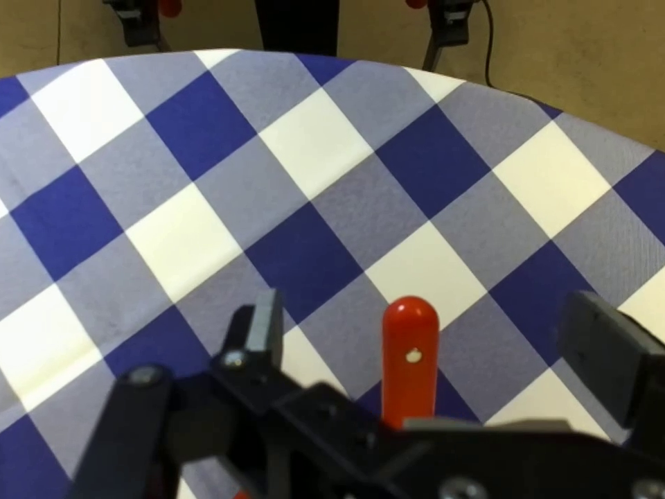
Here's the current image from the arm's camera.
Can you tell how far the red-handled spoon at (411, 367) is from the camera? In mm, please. Approx. 161 mm
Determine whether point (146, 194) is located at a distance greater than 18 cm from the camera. Yes
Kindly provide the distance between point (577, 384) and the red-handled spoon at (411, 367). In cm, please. Approx. 11.8 cm
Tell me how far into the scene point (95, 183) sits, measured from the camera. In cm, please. Approx. 25.0 cm
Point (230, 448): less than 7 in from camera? Yes
